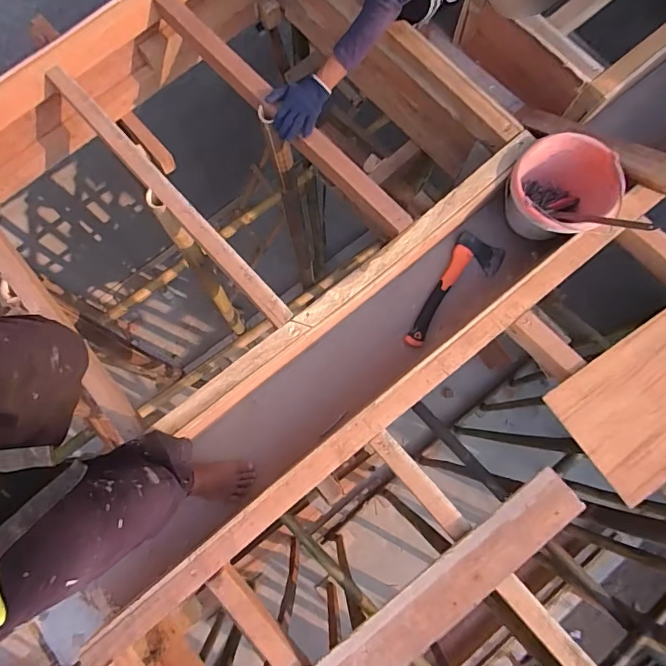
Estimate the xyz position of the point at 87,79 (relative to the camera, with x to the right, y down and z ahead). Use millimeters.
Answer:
(-762, -786, 1354)

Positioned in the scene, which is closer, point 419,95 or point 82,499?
point 82,499

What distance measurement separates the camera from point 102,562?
55.9cm

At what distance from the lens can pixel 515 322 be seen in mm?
1089

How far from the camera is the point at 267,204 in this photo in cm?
275.8

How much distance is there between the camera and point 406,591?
937 mm

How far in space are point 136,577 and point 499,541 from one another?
857 mm

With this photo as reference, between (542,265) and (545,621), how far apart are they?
752 millimetres

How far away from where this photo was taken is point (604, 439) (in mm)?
1016

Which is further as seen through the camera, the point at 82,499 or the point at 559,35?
the point at 559,35

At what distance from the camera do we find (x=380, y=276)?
1.098 m

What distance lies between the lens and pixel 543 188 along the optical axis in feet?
4.271

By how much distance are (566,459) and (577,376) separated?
5.591ft

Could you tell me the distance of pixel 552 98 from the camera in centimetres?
133.8

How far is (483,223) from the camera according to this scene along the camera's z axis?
4.243 feet

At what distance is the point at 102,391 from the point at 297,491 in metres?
0.499

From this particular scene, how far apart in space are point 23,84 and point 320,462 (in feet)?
4.247

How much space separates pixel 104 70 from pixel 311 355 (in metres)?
1.084

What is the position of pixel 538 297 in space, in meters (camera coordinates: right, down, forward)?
(0.474, -0.084, 1.116)

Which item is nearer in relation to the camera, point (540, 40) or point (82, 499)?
point (82, 499)

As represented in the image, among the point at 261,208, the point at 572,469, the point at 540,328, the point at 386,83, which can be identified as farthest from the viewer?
the point at 261,208

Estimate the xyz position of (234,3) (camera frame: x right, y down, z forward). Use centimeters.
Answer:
(-33.1, -109.3, 148.7)

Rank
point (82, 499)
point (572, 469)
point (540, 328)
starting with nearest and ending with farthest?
point (82, 499)
point (540, 328)
point (572, 469)
